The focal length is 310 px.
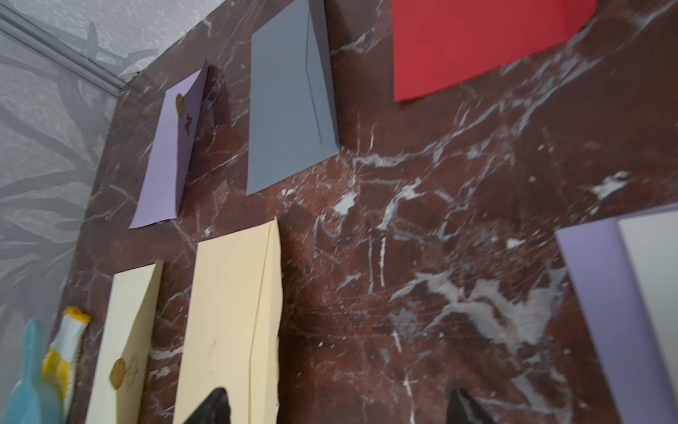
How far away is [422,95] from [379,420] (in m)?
0.210

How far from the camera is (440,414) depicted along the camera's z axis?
168 mm

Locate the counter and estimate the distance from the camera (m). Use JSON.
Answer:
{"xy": [430, 231], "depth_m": 0.203}

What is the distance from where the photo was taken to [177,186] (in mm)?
376

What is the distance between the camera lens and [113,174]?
0.534 metres

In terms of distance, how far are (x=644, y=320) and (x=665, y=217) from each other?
0.045m

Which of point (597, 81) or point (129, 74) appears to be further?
point (129, 74)

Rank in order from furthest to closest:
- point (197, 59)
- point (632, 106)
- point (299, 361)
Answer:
point (197, 59) > point (299, 361) > point (632, 106)

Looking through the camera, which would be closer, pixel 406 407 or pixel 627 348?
pixel 627 348

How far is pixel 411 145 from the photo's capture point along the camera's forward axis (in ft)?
0.758

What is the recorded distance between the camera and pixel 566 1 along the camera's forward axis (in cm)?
19.8

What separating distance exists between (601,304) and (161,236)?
42.2 centimetres

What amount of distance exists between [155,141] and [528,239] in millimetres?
502

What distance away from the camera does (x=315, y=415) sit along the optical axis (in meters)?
0.206

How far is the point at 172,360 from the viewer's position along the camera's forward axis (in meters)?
0.305

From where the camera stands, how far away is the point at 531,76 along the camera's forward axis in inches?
7.86

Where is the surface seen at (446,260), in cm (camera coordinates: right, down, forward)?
(6.6, 2.8, 19.2)

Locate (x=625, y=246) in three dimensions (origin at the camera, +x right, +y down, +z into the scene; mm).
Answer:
(136, 16, 149)
